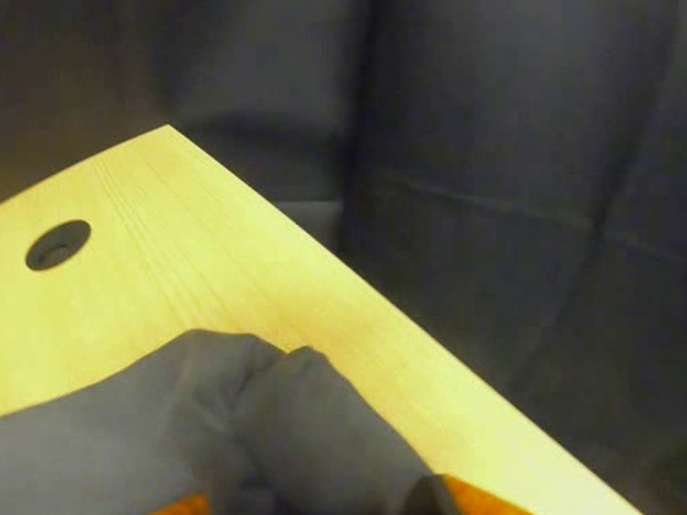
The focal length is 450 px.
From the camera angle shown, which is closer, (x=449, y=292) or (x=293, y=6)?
(x=293, y=6)

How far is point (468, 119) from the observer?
371 mm

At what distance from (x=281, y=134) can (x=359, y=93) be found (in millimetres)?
97

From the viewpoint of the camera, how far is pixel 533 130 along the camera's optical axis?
0.35m

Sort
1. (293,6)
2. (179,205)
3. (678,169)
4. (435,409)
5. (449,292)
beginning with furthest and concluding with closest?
(449,292) > (293,6) > (678,169) > (179,205) > (435,409)

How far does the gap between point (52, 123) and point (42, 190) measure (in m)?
0.07

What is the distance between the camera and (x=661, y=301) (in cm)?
34.8

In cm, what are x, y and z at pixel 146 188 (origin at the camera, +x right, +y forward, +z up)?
(-13.1, 27.0, 5.5)

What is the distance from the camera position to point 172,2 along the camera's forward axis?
0.947ft

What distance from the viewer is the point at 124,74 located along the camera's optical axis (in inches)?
12.32

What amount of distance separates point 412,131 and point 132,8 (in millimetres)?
285

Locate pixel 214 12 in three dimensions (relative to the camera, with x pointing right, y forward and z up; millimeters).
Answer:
(-110, 323, 253)

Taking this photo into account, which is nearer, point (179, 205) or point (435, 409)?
point (435, 409)

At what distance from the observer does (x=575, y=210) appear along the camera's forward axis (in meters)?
0.36

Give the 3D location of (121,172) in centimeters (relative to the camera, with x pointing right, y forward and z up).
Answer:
(-16.5, 29.5, 7.7)

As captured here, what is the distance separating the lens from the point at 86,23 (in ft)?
0.82

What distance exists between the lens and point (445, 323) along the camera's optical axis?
1.563 ft

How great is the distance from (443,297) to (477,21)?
1.059ft

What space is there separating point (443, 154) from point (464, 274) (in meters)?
0.14

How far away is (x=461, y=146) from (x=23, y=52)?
386mm

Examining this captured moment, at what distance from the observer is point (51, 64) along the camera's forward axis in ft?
0.84

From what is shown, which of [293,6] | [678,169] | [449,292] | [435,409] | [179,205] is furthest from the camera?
[449,292]

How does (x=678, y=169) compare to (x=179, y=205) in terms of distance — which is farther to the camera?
(x=678, y=169)
